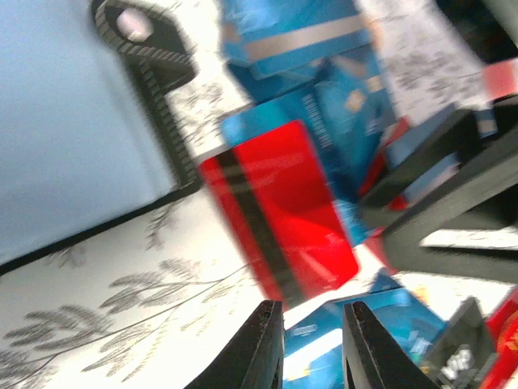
If a scanner read this picture from top to bottom, which of the blue VIP card @ (x=282, y=34) or the black VIP card @ (x=460, y=356) would get scanned first?
The blue VIP card.
In a left-right mirrored copy of this photo, which side shows the black VIP card @ (x=460, y=356), left or right?
Left.
If the blue VIP card @ (x=282, y=34) were pulled directly toward the black VIP card @ (x=460, y=356), would it move to the left or right in the image?
Right.
